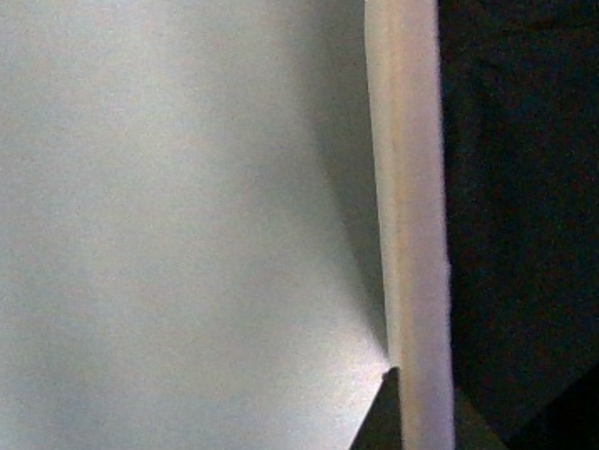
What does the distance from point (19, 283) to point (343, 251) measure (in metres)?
0.156

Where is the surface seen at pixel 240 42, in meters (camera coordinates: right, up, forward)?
(-0.027, 0.084, 0.319)

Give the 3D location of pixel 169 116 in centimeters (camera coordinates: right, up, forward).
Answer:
(-6.0, 5.1, 32.1)

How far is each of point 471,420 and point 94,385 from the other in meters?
0.275

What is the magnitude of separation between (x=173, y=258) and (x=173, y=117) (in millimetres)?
66

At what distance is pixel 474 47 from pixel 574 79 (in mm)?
40

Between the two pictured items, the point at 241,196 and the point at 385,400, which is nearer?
the point at 385,400

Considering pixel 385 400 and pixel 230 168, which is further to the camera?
pixel 230 168

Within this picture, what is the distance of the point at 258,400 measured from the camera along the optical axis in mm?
316

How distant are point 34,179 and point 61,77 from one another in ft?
0.163

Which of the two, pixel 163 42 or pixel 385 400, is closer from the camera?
pixel 385 400

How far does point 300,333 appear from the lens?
315mm

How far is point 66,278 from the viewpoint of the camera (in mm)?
324

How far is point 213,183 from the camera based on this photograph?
0.319 m

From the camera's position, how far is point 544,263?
0.764ft

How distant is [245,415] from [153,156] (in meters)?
0.130

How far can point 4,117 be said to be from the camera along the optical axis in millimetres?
327

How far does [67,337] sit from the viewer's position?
0.324 metres

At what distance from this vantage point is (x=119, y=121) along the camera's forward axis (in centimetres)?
32.3

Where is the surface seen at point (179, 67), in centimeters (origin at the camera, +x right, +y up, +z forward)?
(-5.5, 7.3, 32.1)

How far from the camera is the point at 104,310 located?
1.058 feet
